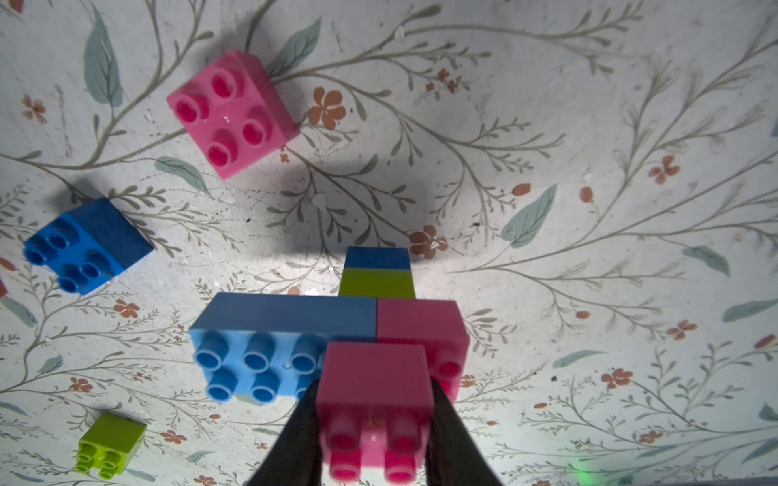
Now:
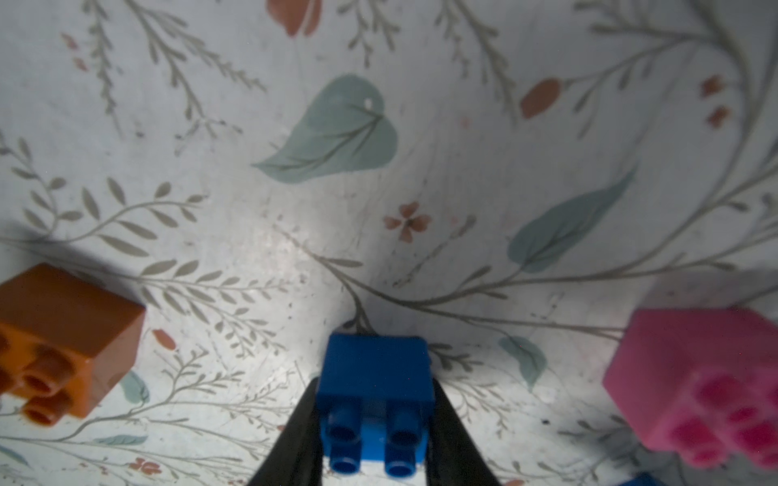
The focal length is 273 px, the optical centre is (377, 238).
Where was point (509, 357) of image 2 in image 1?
[173, 176]
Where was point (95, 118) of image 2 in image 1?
out of view
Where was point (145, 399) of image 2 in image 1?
[36, 320]
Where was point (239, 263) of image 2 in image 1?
out of view
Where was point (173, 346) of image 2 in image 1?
[15, 267]
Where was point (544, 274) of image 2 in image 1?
[126, 102]
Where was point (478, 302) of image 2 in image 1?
[116, 143]
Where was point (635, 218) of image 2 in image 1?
[127, 35]
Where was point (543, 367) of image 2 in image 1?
[199, 173]
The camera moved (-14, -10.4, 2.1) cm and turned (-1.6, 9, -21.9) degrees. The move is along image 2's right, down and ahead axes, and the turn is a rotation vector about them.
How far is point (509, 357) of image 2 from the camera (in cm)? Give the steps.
Match in image 1: (173, 176)
Lens distortion: small
Without the rotation = (173, 176) rotated by (1.6, -9, 21.9) degrees = (143, 68)
Disparity in x = 143 - 509 = -366 px
Pixels from centre = 143 - 377 = -234 px
Depth = (focal length × move right - pixels from centre × move ahead) / disparity = (273 × (-14) - (-234) × 2.1) / (-366) = (-3822 - (-491.4)) / (-366) = -3330.6 / (-366) = 9.1 cm
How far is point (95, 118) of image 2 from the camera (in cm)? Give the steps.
Match in image 1: out of view, so can't triangulate
Depth ≈ 6.3 cm
